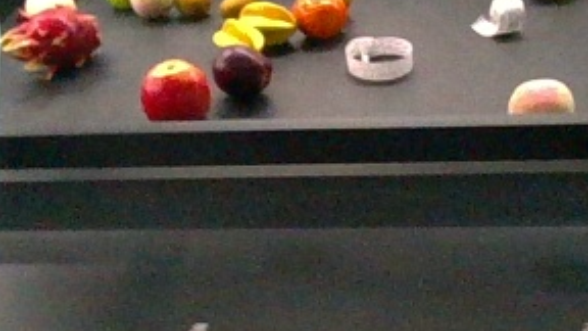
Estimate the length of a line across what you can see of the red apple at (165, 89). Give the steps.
Physical size ≈ 9.0 cm
Endpoints: (141, 89), (209, 89)
Size in pixels = 209 - 141 = 68 px
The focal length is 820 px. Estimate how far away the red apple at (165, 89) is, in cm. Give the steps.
Distance = focal length × physical size / size in pixels = 820 × 9.0 / 68 = 108.5 cm
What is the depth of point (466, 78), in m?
1.163
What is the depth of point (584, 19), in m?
1.298
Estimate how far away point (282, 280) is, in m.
0.826
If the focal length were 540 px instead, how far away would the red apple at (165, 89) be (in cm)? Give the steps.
Distance = focal length × physical size / size in pixels = 540 × 9.0 / 68 = 71.5 cm
